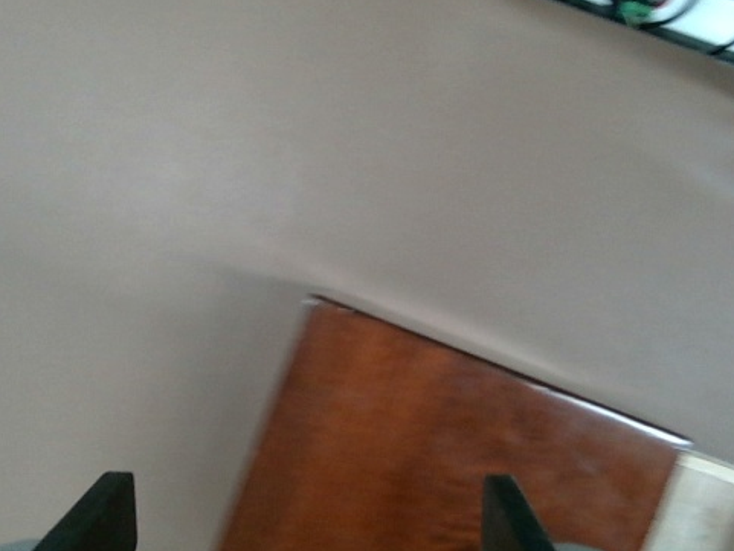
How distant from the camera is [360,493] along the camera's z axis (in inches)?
15.14

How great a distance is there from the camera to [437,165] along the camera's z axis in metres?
0.60

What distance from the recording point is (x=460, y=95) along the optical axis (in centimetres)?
60.0

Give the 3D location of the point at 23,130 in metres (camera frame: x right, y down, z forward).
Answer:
(-0.368, -0.155, 0.617)

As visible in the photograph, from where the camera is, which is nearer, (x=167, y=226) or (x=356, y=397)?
(x=356, y=397)

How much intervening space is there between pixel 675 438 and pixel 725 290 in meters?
0.27

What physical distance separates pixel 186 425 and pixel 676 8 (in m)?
0.64

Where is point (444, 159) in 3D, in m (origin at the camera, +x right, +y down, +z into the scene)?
(0.078, -0.116, 0.598)

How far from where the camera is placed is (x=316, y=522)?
1.264ft

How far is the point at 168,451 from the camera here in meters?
0.60

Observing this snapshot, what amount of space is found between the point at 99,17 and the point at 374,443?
0.53 meters

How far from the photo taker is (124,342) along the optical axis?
0.61 metres

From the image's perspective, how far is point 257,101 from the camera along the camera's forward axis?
60.8cm

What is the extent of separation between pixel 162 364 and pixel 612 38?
1.841ft

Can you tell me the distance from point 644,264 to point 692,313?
6.5cm

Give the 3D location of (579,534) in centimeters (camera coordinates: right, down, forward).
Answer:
(13.5, 16.6, 37.9)

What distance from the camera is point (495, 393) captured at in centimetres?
38.2

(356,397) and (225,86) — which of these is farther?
(225,86)

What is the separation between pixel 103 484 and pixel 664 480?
0.35 m

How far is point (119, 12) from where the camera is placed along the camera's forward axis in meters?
0.62

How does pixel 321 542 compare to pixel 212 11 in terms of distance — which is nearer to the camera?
pixel 321 542
